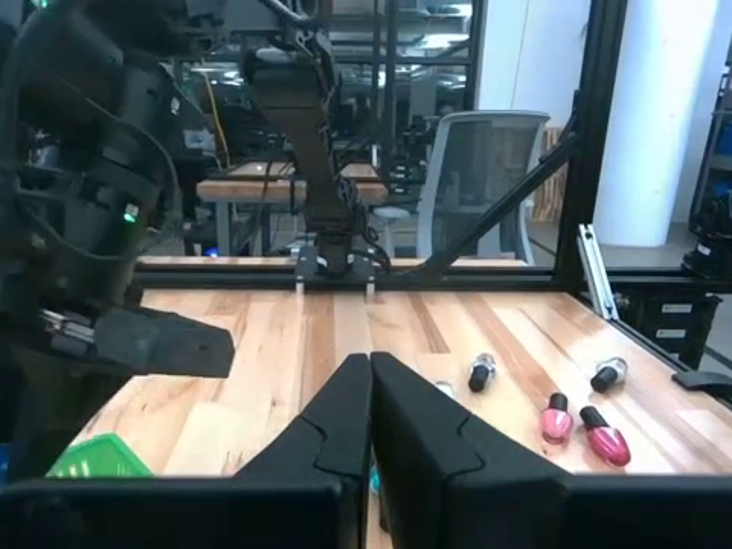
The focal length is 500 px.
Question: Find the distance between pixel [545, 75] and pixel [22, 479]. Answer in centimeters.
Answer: approx 393.5 centimeters

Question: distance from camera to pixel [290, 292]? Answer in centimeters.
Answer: 74.0 centimeters.

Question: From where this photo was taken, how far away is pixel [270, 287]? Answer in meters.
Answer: Looks like 0.756 meters.

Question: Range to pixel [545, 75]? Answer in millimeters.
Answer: Somewhere near 3567 millimeters.

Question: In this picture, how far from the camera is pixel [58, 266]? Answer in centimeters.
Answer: The depth is 19.5 centimeters.

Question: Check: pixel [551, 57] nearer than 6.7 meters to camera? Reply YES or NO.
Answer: YES.

